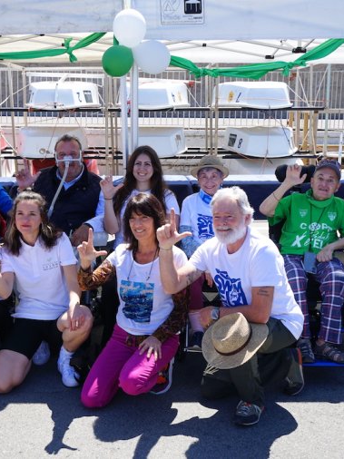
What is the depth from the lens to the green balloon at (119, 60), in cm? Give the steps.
Edge pixels: (117, 44), (117, 77)
Real size across the line of sight: about 22.5 cm
Size in pixels = 77 - 44 = 33 px
Focal length: about 640 px
Depth = focal length * real size / size in pixels = 640 * 22.5 / 33 = 436.4 cm
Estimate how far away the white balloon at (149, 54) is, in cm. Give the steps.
Edge pixels: (133, 56), (171, 56)
Real size across the line of sight: about 26.0 cm
Size in pixels = 171 - 133 = 38 px
Depth = focal length * real size / size in pixels = 640 * 26.0 / 38 = 437.9 cm
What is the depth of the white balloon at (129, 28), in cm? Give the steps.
Edge pixels: (129, 8), (129, 48)
Real size across the line of sight: about 26.9 cm
Size in pixels = 48 - 8 = 40 px
Depth = focal length * real size / size in pixels = 640 * 26.9 / 40 = 430.4 cm
